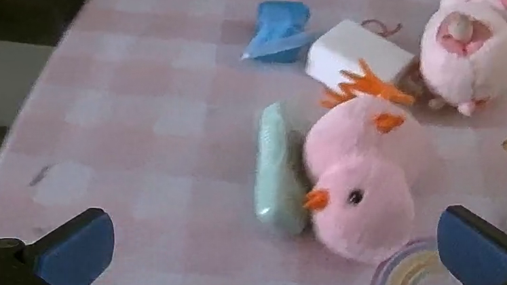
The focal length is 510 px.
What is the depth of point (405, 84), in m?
0.300
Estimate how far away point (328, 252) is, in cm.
23.3
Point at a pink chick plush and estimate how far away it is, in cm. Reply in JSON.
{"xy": [358, 191], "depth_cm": 21.3}
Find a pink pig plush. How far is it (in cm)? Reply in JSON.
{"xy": [479, 35], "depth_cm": 27.4}
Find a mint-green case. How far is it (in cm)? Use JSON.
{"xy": [275, 172], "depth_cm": 23.8}
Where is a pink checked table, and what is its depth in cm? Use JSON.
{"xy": [167, 43], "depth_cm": 32.8}
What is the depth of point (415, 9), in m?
0.390
